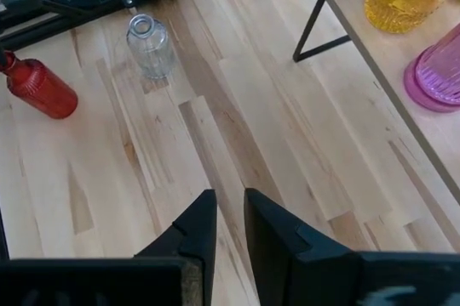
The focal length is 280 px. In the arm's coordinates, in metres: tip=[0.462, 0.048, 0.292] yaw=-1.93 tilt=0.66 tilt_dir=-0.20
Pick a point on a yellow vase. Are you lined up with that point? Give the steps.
Yellow vase: at (396, 16)
Spot straight below the gripper: (236, 225)
Error right in the image ≈ 0.164 m
Error up in the image ≈ 0.192 m
Image right, in the arm's axes = (cos(yaw), sin(yaw)) = (cos(-1.93), sin(-1.93)) = (-0.352, -0.936)
Image up, in the arm's axes = (-sin(yaw), cos(yaw)) = (0.936, -0.352)
Move = error right × image right + error up × image up = 0.164 × (-0.352, -0.936) + 0.192 × (0.936, -0.352) = (0.122, -0.221) m
Target = tip + move = (0.462, 0.048) + (0.122, -0.221) = (0.584, -0.173) m
Length of the move = √(0.122² + (-0.221)²) = 0.252 m
Lined up (within 0.02 m)? 0.252 ≥ 0.02, so no
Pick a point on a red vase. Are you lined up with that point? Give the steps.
Red vase: at (34, 84)
Spot straight below the gripper: (236, 225)
Error right in the image ≈ -0.264 m
Error up in the image ≈ 0.179 m
Image right, in the arm's axes = (cos(yaw), sin(yaw)) = (cos(-1.93), sin(-1.93)) = (-0.352, -0.936)
Image up, in the arm's axes = (-sin(yaw), cos(yaw)) = (0.936, -0.352)
Move = error right × image right + error up × image up = -0.264 × (-0.352, -0.936) + 0.179 × (0.936, -0.352) = (0.260, 0.184) m
Target = tip + move = (0.462, 0.048) + (0.260, 0.184) = (0.722, 0.232) m
Length of the move = √(0.260² + 0.184²) = 0.319 m
Lined up (within 0.02 m)? 0.319 ≥ 0.02, so no
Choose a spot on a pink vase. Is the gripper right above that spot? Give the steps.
Pink vase: at (438, 72)
Spot straight below the gripper: (236, 225)
Error right in the image ≈ 0.185 m
Error up in the image ≈ 0.126 m
Image right, in the arm's axes = (cos(yaw), sin(yaw)) = (cos(-1.93), sin(-1.93)) = (-0.352, -0.936)
Image up, in the arm's axes = (-sin(yaw), cos(yaw)) = (0.936, -0.352)
Move = error right × image right + error up × image up = 0.185 × (-0.352, -0.936) + 0.126 × (0.936, -0.352) = (0.053, -0.218) m
Target = tip + move = (0.462, 0.048) + (0.053, -0.218) = (0.515, -0.170) m
Length of the move = √(0.053² + (-0.218)²) = 0.224 m
Lined up (within 0.02 m)? 0.224 ≥ 0.02, so no
